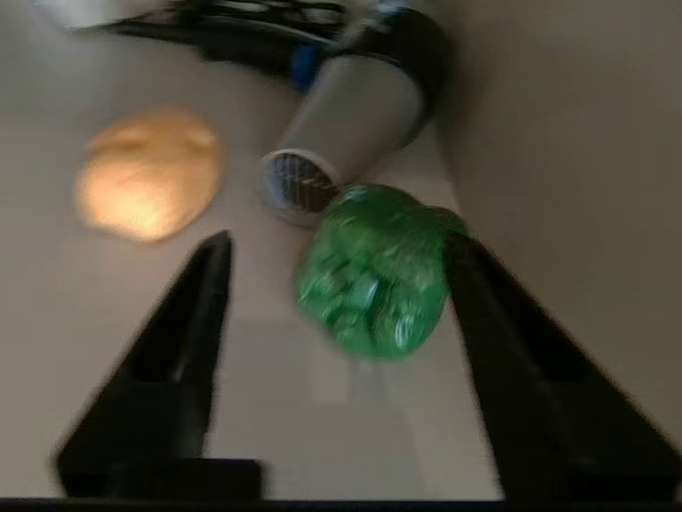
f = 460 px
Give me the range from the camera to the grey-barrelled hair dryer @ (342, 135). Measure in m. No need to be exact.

0.25 metres

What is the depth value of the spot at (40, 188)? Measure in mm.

235 millimetres

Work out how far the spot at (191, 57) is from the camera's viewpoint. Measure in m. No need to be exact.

0.35 metres

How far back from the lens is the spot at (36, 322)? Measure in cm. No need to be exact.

18 centimetres

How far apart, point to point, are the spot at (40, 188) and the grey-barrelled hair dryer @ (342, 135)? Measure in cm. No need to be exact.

17 centimetres

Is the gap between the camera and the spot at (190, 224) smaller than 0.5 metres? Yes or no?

yes

